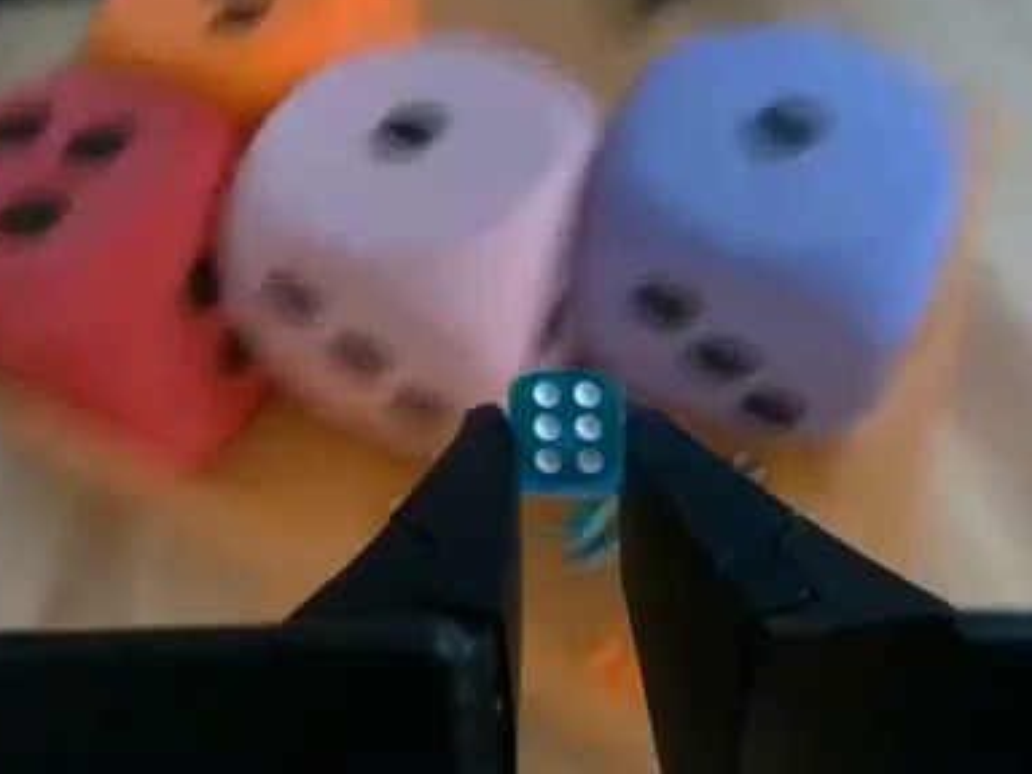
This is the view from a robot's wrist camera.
Compared with the dice seen at (36, 227), does the small blue die seen at (568, 401) have more room between it and the photo's bottom edge? no
If the arm adds an item to the left end of the row formed by the dice seen at (36, 227) and the small blue die seen at (568, 401), which one does it go next to, the small blue die seen at (568, 401) or the dice seen at (36, 227)? the dice
For the dice seen at (36, 227) and the small blue die seen at (568, 401) to be equally far from the camera by moving only the dice seen at (36, 227), should the dice seen at (36, 227) go away from the camera or toward the camera? toward the camera
If the arm carries something sideways from the dice seen at (36, 227) to the small blue die seen at (568, 401), which direction does it move across the picture, right or left? right
Would the dice seen at (36, 227) lead if the small blue die seen at (568, 401) and the dice seen at (36, 227) got reeled in toward the camera together? no
